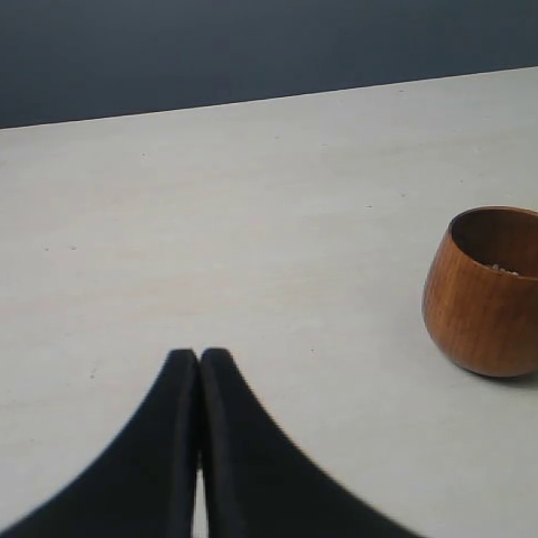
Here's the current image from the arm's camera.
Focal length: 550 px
(1) distance camera the cup at <493, 291>
Give it in millimetres.
Solution: 272 millimetres
(2) How much left-right adjustment before the fingers are lined up with the cup at <493, 291>, in millimetres?
Solution: right by 146 millimetres
